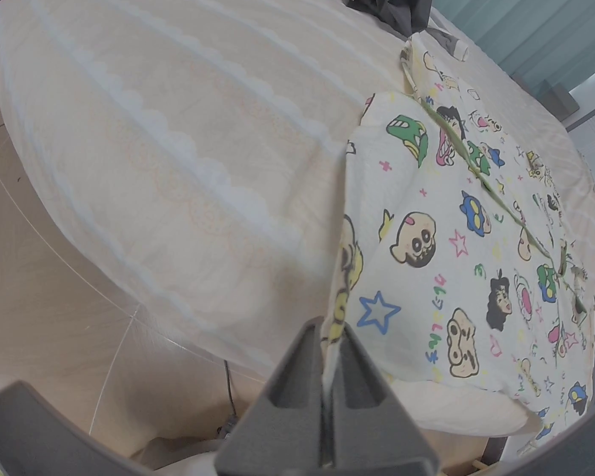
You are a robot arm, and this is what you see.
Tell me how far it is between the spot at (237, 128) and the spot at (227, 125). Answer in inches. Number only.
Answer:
0.3
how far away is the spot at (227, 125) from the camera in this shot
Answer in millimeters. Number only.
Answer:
132
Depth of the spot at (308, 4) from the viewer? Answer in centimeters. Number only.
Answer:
21.3
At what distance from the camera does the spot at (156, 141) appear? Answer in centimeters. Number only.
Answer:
11.8
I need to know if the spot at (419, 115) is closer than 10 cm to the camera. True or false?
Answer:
false
